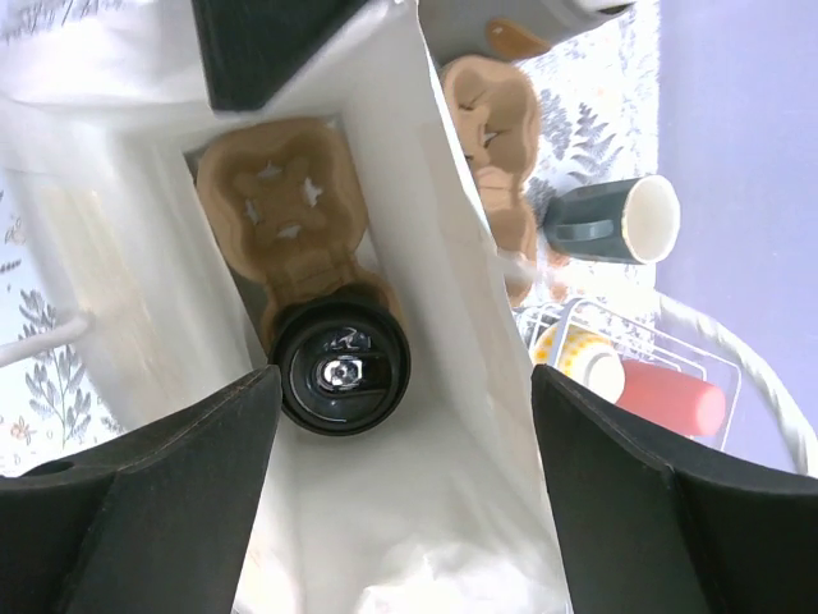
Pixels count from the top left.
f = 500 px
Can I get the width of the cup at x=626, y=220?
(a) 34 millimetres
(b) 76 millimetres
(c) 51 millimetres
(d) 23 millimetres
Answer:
(b)
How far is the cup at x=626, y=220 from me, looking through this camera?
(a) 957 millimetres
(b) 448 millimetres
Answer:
(b)
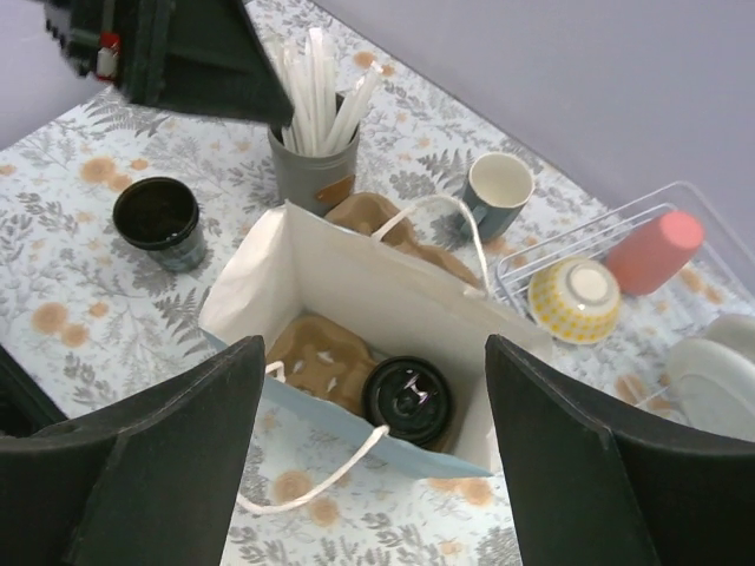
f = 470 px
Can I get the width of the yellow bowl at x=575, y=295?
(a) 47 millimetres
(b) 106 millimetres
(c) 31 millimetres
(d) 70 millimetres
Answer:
(b)
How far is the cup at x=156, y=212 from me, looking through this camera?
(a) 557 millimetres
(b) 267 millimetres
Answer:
(a)
